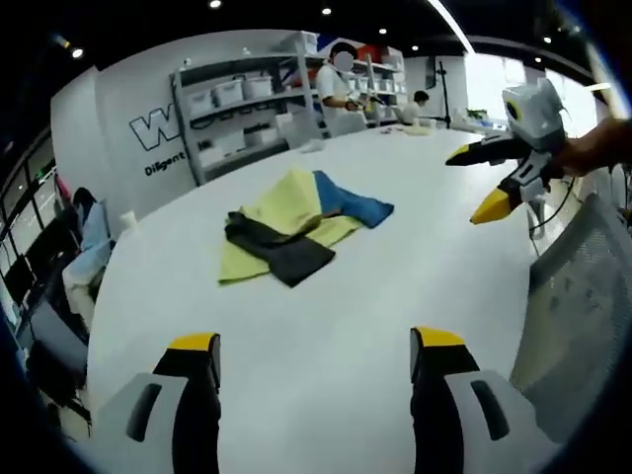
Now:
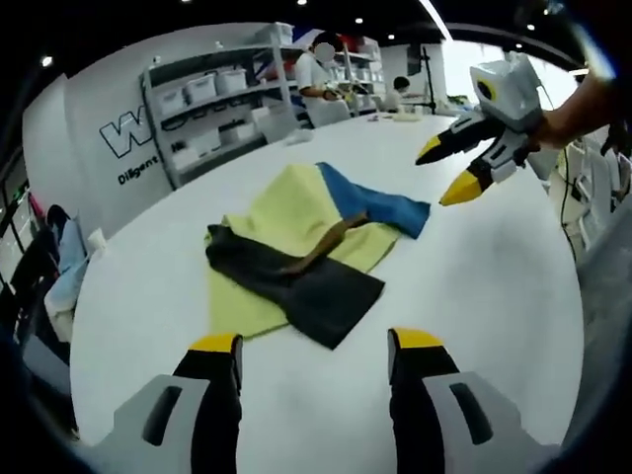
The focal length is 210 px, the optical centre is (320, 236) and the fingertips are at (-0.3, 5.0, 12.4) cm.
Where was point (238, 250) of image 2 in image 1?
[247, 228]
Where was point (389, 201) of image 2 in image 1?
[362, 202]
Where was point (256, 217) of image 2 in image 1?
[263, 208]
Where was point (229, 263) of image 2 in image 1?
[240, 235]
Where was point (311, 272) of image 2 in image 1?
[291, 243]
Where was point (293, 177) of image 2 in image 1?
[293, 180]
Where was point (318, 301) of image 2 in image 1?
[290, 260]
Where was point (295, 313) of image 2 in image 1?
[275, 265]
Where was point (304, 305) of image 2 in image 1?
[281, 261]
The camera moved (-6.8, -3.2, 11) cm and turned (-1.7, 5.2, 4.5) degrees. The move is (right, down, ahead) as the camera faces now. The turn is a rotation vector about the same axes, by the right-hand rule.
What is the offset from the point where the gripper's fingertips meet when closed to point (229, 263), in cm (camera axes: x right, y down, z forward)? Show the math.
In image 1: (240, 235)
Lens distortion: small
With the camera's turn undone = (240, 235) rotated by (1.7, -5.2, -4.5) degrees = (217, 236)
Disparity in y = 236 - 263 = -27 px
Pixels from centre = 236 - 236 = 0 px
Depth = (focal length * move down - pixels from centre * move ahead) / disparity = (210 * (-3.2) - 0 * 11) / (-27) = (-672 - 0) / (-27) = -672 / (-27) = 24.9 cm
Right of the camera ≈ -11.6 cm
Down from the camera ≈ 3.4 cm
From the fingertips = (right, down, depth) - fingertips = (-11.6, 3.4, 24.9) - (-0.3, 5.0, 12.4) = (-11.3, -1.6, 12.5) cm
Would closing now pinch that exact spot? no
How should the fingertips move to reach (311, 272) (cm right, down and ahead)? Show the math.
In image 1: (291, 243)
Lens distortion: small
With the camera's turn undone = (291, 243) rotated by (1.7, -5.2, -4.5) degrees = (272, 240)
Disparity in x = 272 - 311 = -39 px
Pixels from centre = 272 - 320 = -48 px
Depth = (focal length * move right - pixels from centre * move ahead) / disparity = (210 * (-6.8) - (-48) * 11) / (-39) = (-1428 - (-528)) / (-39) = -900 / (-39) = 23.1 cm
Right of the camera = (x - centre x) * depth / focal length = (311 - 320) * 23.1 / 210 = -1.0 cm
Down from the camera = (y - centre y) * depth / focal length = (272 - 236) * 23.1 / 210 = 4.0 cm
From the fingertips = (right, down, depth) - fingertips = (-1.0, 4.0, 23.1) - (-0.3, 5.0, 12.4) = (-0.7, -1.0, 10.7) cm
Would closing now pinch that exact spot? no
